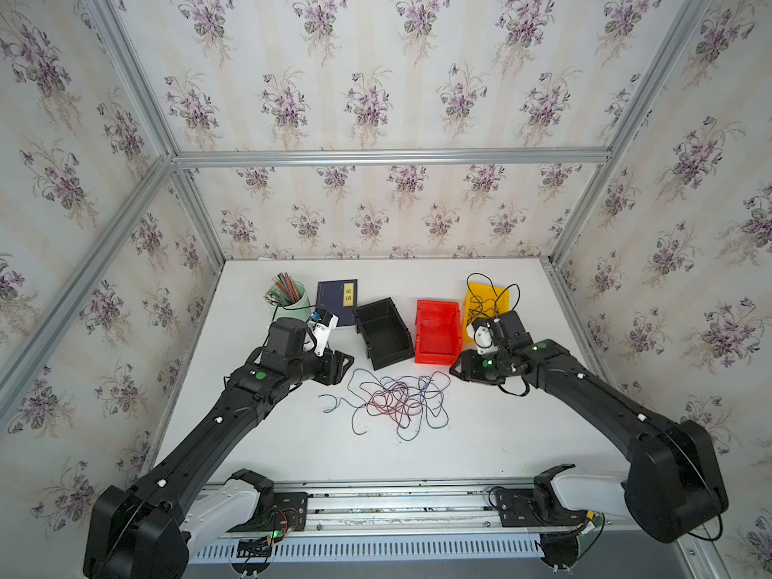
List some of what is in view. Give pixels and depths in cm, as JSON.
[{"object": "red wire", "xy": [402, 404], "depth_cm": 89.2}, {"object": "coloured pencils bundle", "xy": [283, 290], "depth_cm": 97.3}]
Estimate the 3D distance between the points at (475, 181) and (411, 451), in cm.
77.7
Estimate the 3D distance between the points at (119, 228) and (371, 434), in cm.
72.1
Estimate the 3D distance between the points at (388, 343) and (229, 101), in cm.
79.3
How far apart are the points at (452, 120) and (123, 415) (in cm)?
107.5
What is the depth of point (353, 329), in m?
1.034
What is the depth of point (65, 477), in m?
0.650
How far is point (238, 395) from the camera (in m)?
0.537
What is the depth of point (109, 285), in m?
0.764
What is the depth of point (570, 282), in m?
1.218
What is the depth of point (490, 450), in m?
0.829
